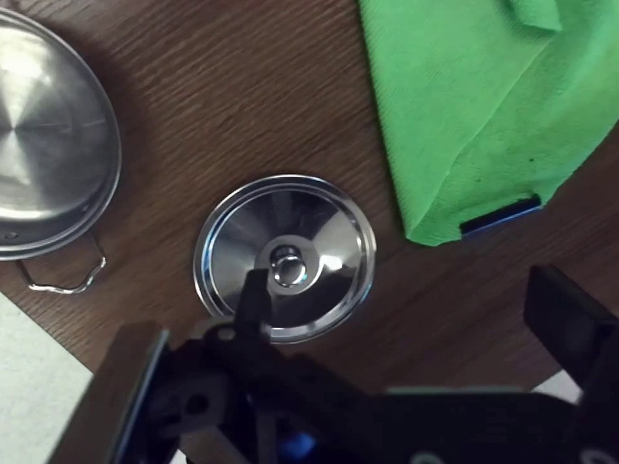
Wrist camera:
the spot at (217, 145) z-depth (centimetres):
22.9
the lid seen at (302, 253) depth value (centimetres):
24.9
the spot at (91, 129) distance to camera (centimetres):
21.5
